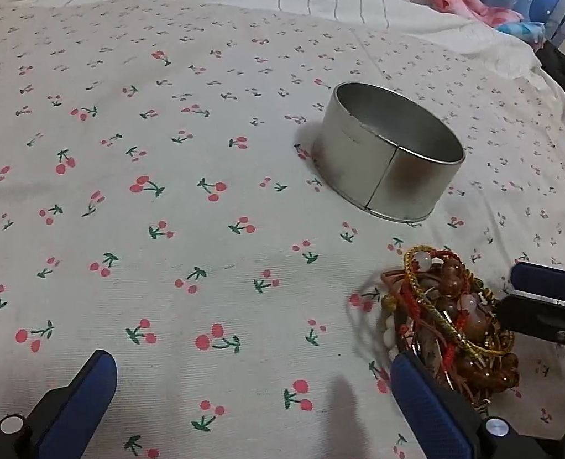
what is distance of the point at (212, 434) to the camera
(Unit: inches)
about 4.2 inches

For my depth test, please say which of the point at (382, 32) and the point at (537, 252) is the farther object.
the point at (382, 32)

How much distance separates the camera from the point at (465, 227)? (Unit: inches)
about 8.9 inches

